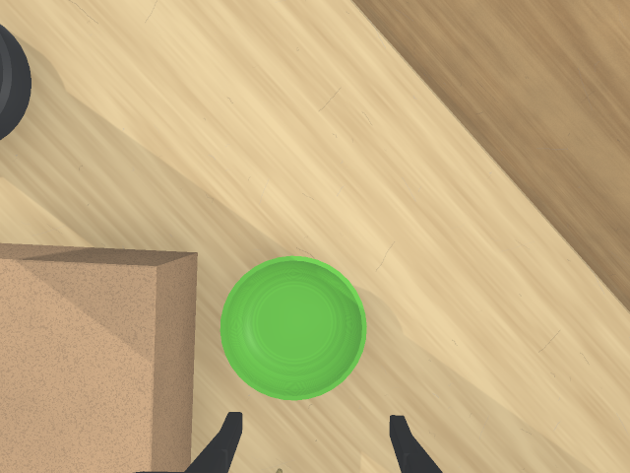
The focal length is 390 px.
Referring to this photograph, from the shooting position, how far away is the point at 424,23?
32.9 cm

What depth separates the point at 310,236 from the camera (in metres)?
0.266

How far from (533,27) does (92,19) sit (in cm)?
28.2

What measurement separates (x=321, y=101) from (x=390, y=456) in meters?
0.251

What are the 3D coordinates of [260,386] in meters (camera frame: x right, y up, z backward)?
(-0.035, -0.097, -0.253)

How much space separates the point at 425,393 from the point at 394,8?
0.322 m

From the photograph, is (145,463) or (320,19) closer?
(145,463)

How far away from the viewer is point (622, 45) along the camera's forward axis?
205 millimetres

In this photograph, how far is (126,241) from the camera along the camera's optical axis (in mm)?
265

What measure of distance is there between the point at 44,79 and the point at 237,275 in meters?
0.181

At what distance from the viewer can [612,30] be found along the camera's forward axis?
0.203 m

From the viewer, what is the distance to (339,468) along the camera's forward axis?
0.275 metres

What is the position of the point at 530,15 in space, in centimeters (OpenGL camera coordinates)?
(13.1, 13.4, -23.8)

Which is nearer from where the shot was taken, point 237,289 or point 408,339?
point 237,289

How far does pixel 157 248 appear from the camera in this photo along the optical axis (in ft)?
0.870

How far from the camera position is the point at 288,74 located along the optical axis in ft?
0.853
